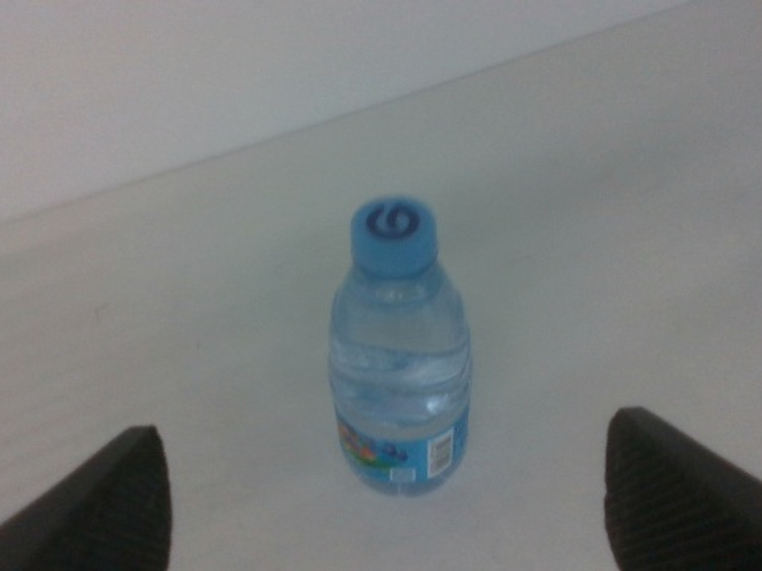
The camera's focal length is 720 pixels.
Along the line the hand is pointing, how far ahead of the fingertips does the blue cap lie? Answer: approx. 0.172 metres
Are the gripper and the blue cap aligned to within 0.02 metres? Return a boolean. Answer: true
